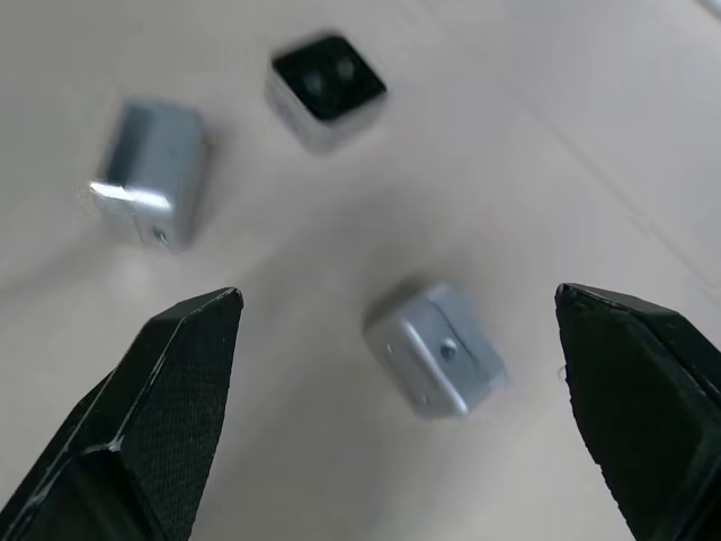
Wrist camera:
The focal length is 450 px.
1. Work out how far the spot at (525, 96) is from the camera's viewpoint.
26.6 centimeters
2. From the camera, how far is the spot at (457, 241)?
20.6 centimeters
3. hey which is further back, the spot at (177, 436) or the spot at (227, 269)
the spot at (227, 269)
